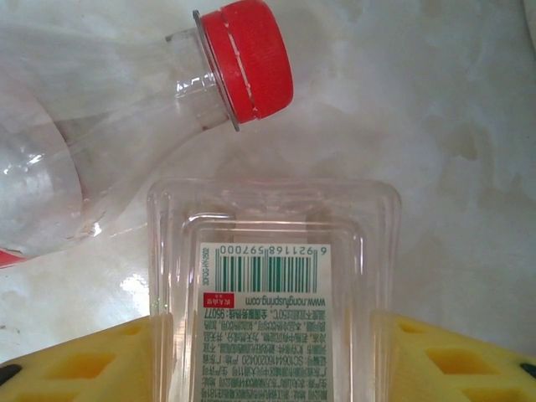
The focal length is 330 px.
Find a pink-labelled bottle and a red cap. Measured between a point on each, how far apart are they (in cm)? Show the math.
Pink-labelled bottle: pixel (95, 110), depth ≈ 12.1 cm
Red cap: pixel (244, 37), depth ≈ 8.0 cm
Offset in the image plane ≈ 5.8 cm
Depth offset = 12.1 - 8.0 = 4.1 cm
Total distance = √(offset in the image plane² + depth offset²) = √(5.8² + 4.1²) = 7.1 cm
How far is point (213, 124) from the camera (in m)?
0.12
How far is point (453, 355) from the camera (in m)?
0.07
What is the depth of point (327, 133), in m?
0.12
